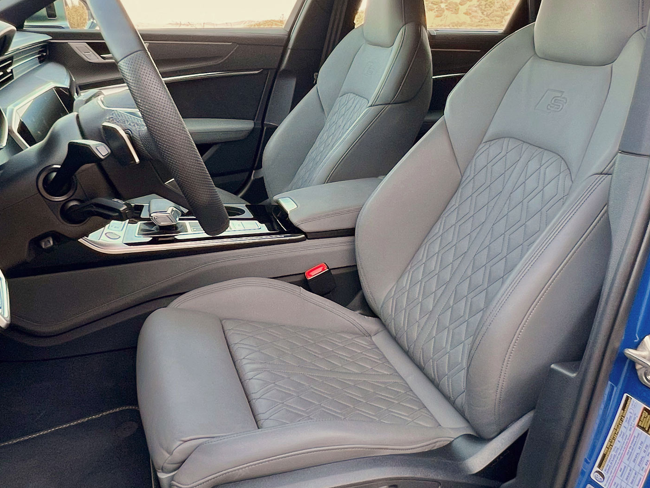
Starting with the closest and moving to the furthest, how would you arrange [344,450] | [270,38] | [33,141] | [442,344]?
[344,450], [442,344], [33,141], [270,38]

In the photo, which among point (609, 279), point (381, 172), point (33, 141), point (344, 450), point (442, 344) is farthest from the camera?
point (381, 172)

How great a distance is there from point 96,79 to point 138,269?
1.32 meters

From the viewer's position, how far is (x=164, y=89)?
1.07 m

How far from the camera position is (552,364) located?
996 mm

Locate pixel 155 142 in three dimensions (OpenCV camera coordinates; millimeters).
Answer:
(-285, -171, 1104)

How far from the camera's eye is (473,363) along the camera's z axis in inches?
42.7

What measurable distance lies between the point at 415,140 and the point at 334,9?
80cm

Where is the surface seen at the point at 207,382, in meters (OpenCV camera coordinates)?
(-0.21, 0.25, 1.19)

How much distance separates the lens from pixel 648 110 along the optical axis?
33.3 inches

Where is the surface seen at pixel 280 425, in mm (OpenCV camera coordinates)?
(-72, 291, 1070)

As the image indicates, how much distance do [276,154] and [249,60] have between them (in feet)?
2.10

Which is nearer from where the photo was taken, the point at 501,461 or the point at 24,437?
the point at 501,461

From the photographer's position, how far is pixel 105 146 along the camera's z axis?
117 cm

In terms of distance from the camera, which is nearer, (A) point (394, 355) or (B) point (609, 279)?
(B) point (609, 279)

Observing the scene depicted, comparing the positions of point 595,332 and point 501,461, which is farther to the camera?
point 501,461

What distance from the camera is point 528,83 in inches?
54.9

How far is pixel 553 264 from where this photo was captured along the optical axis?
1.01 meters

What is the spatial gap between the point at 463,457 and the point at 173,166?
2.22 feet

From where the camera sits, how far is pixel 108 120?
51.5 inches

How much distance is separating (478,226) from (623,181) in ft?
1.71

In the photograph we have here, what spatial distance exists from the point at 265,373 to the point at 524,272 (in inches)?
21.0

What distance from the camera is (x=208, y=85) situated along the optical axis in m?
2.85
